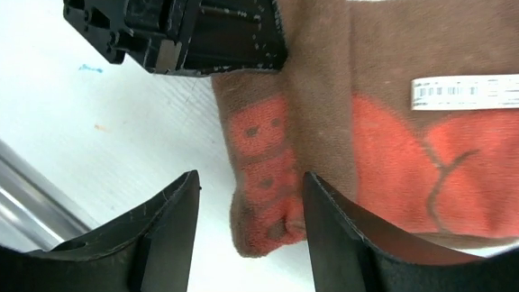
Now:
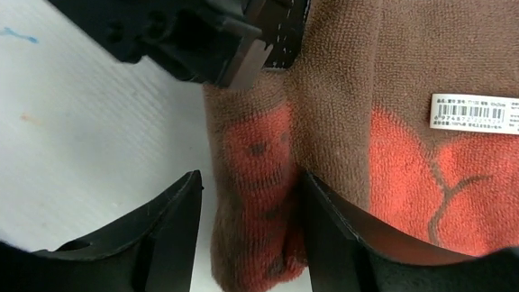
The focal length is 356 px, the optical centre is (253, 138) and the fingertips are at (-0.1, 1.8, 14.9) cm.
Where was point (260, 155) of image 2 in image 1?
[253, 137]
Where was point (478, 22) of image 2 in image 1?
[448, 12]
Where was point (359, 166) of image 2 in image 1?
[339, 143]
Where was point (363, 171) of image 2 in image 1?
[344, 147]
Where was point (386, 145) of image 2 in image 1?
[374, 128]
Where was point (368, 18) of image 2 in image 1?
[334, 22]
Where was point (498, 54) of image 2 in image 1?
[472, 38]
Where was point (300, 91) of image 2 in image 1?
[289, 86]
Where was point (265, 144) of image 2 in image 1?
[256, 128]
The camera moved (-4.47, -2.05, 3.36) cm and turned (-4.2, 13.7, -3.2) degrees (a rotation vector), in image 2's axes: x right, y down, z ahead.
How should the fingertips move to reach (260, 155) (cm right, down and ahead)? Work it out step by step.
Same point in image 1: (253, 137)
Lens distortion: small
Corrected for the turn = (253, 137) rotated by (4.2, -13.7, 3.2) degrees = (167, 108)
Shift in x = 167 - 260 = -93 px
Pixels from centre = 167 - 253 = -86 px
Depth = (focal length × move right - pixels from centre × move ahead) / shift = (356 × (-4.47) - (-86) × 3.36) / (-93) = (-1591.32 - (-288.96)) / (-93) = -1302.36 / (-93) = 14.0 cm
Right of the camera = (x - centre x) × depth / focal length = (260 - 253) × 14.0 / 356 = 0.3 cm
Down from the camera = (y - centre y) × depth / focal length = (155 - 138) × 14.0 / 356 = 0.7 cm
From the fingertips = (right, down, depth) - fingertips = (0.3, 0.7, 14.0) - (-0.1, 1.8, 14.9) = (0.4, -1.1, -0.9) cm
Would closing now pinch that exact spot? maybe
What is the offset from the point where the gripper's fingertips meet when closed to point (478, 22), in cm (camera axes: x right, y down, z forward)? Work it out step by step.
Same point in image 1: (448, 12)
Lens distortion: small
Corrected for the turn = (448, 12) rotated by (4.2, -13.7, 3.2) degrees = (359, 4)
Shift in x = 359 - 478 = -119 px
Pixels from centre = 359 - 253 = 106 px
Depth = (focal length × move right - pixels from centre × move ahead) / shift = (356 × (-4.47) - 106 × 3.36) / (-119) = (-1591.32 - 356.16) / (-119) = -1947.48 / (-119) = 16.4 cm
Right of the camera ≈ 10.6 cm
Down from the camera ≈ -5.4 cm
From the fingertips = (right, down, depth) - fingertips = (10.6, -5.4, 16.4) - (-0.1, 1.8, 14.9) = (10.7, -7.2, 1.5) cm
Would closing now pinch that exact spot? no
